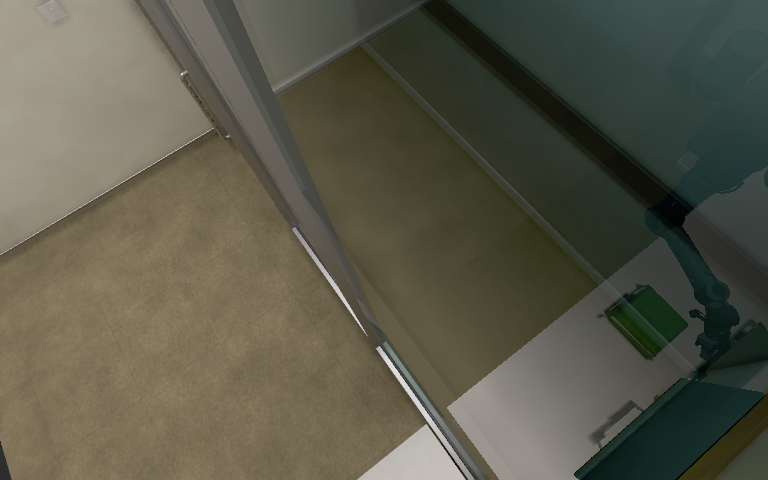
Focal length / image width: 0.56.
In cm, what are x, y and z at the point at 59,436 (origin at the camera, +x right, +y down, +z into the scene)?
(-177.2, 107.3, 238.8)

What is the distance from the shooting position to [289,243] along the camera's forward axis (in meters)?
2.734

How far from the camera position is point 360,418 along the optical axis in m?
2.301

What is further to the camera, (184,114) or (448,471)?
(184,114)

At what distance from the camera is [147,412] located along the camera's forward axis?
2401 mm

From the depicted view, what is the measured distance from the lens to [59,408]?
2.448 meters

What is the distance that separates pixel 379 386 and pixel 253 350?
0.748m

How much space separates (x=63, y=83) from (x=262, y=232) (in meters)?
1.285

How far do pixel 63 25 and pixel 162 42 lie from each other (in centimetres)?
46.0

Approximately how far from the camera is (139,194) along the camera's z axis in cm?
296.9

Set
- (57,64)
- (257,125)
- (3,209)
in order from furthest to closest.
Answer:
(3,209) > (57,64) > (257,125)

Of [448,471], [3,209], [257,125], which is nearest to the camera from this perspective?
[257,125]

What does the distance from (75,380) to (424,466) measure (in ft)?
7.031

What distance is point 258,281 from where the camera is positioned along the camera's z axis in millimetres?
2651

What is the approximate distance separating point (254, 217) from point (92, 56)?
46.89 inches

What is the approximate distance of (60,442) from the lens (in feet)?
7.794

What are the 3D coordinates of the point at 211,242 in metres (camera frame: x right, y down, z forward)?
(-1.097, 0.016, 2.781)

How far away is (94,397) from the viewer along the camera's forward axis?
8.058 ft

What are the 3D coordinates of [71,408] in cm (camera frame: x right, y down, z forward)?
(-174.5, 94.1, 244.2)

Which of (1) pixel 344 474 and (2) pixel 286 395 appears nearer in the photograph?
(1) pixel 344 474

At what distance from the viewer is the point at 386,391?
7.690 ft

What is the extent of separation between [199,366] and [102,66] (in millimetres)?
1712
